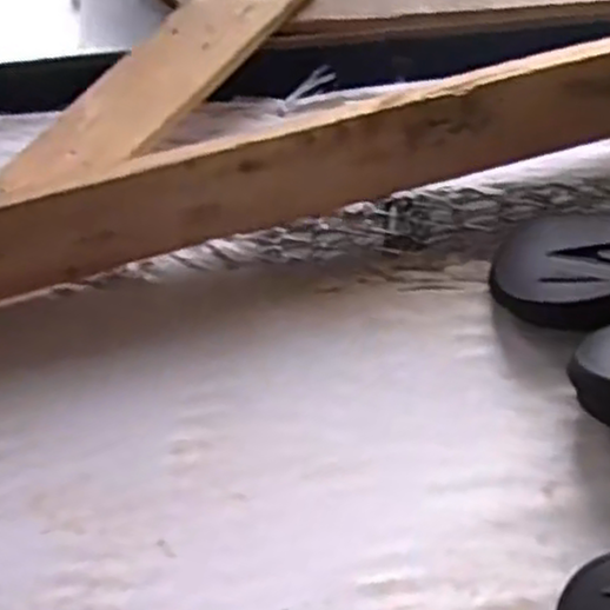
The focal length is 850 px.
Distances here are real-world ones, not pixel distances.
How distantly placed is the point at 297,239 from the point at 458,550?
31.3 centimetres

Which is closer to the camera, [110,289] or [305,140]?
[305,140]

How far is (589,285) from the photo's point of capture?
2.117ft

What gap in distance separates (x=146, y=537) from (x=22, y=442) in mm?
134

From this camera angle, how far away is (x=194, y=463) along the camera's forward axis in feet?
2.282

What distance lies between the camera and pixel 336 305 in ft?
2.381

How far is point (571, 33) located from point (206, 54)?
339 millimetres

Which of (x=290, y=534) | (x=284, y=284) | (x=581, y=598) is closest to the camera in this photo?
(x=581, y=598)

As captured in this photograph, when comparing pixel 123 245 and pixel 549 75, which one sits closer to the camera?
pixel 549 75

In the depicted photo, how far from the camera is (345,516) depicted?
652 mm

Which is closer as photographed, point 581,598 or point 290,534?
point 581,598

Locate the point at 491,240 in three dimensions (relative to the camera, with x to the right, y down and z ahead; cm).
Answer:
(16.6, -5.7, 74.0)

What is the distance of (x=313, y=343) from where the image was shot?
71.9 centimetres

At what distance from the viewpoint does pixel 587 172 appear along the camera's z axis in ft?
2.404

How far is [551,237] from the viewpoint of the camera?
666 millimetres

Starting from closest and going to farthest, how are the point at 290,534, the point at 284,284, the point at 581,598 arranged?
the point at 581,598, the point at 290,534, the point at 284,284

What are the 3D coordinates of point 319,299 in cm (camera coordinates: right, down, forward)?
(1.5, -0.4, 72.8)

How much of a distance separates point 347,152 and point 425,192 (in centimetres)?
9.7

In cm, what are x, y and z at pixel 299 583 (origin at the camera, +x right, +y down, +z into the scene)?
(-0.3, 20.7, 63.0)

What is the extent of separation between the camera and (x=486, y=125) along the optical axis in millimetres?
701

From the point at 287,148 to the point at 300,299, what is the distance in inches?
4.94

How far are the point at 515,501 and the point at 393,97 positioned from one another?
33.3 centimetres

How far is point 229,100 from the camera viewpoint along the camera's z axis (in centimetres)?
83.8
